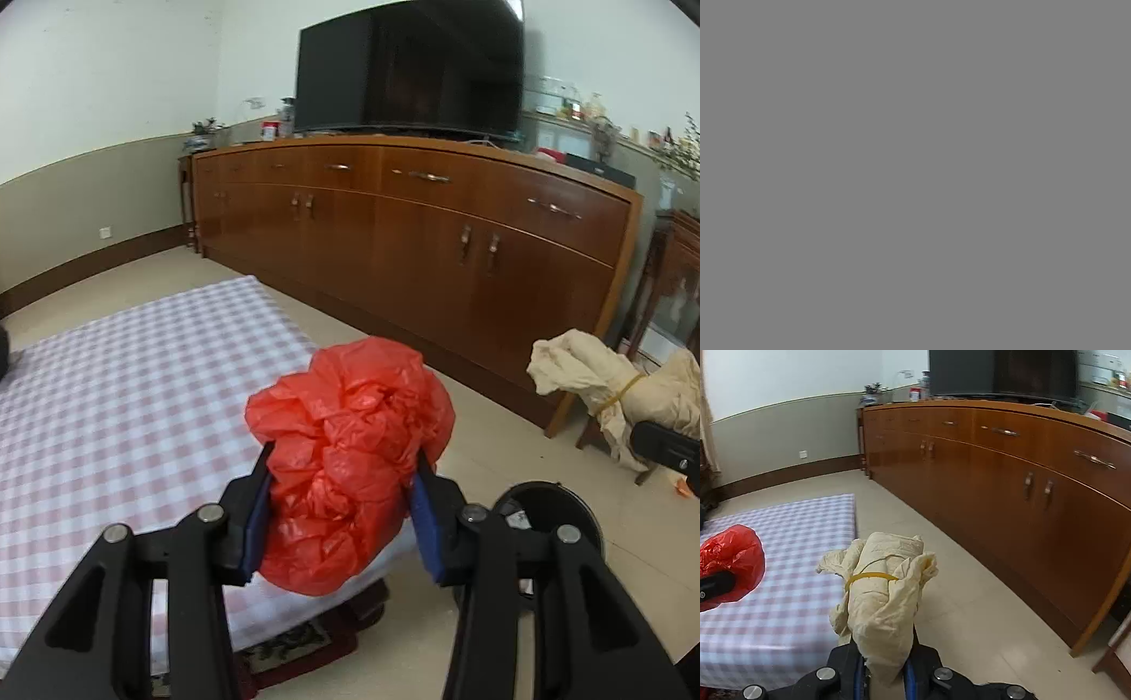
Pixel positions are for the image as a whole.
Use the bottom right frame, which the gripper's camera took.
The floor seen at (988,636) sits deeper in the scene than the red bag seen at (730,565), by 616 millimeters.
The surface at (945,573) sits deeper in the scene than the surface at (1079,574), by 426 millimeters.
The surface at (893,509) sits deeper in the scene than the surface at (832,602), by 1429 millimeters.
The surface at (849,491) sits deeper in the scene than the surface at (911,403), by 730 millimeters.
